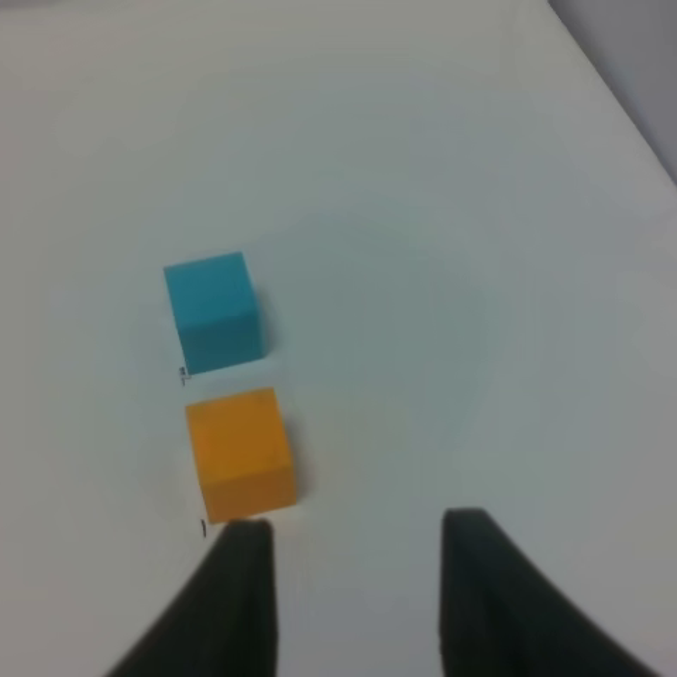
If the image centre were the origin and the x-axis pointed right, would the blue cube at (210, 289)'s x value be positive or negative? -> negative
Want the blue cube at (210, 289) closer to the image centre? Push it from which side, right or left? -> left
